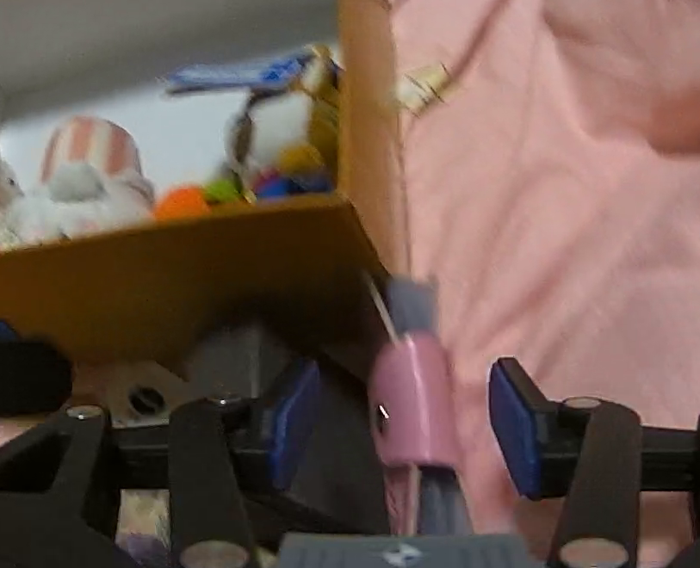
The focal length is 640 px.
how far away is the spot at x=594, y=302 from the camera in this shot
The spot at x=594, y=302 sits about 20.1 cm away.
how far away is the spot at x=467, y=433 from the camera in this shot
The spot at x=467, y=433 sits about 22.0 cm away.
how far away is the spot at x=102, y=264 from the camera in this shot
The spot at x=102, y=264 sits about 21.4 cm away.
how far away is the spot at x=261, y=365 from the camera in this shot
The spot at x=261, y=365 sits about 20.7 cm away.
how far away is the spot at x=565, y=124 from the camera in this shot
The spot at x=565, y=124 sits about 28.4 cm away.
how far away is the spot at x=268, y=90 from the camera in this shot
The spot at x=268, y=90 sits about 27.0 cm away.
